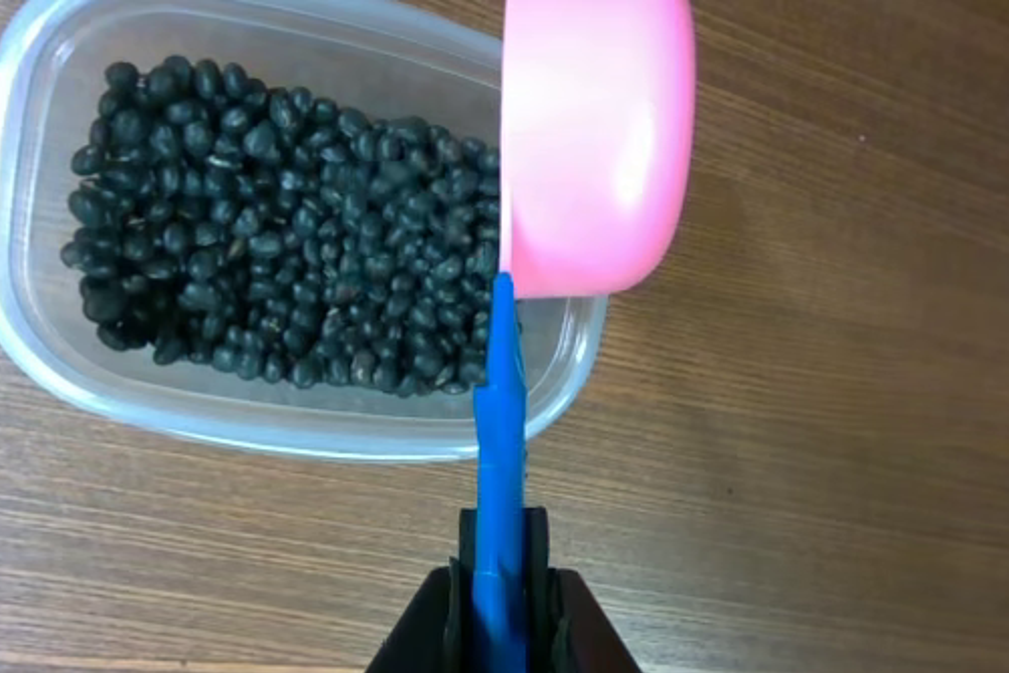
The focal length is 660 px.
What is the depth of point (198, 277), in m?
0.19
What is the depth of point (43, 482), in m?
0.22
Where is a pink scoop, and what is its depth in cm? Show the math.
Pixel: (601, 73)
Edge pixels: (502, 149), (689, 149)
Size in pixels = 689 - 502 = 187 px
Real size ~ 3.2 cm
Distance = focal length * real size / size in pixels = 660 * 3.2 / 187 = 11.3 cm
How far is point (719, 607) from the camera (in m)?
0.29
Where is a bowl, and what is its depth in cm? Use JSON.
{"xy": [260, 420], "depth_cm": 17.3}
